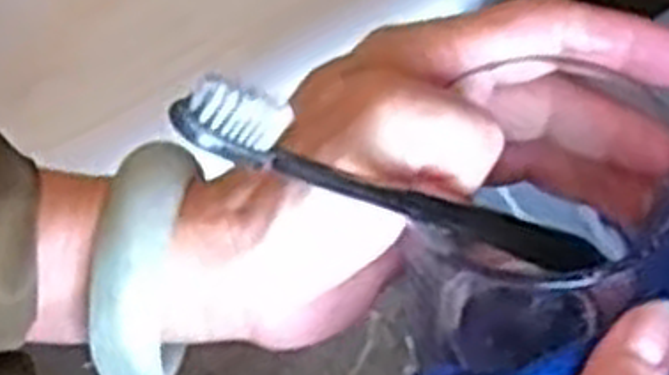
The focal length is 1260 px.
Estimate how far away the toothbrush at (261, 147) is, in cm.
30.7
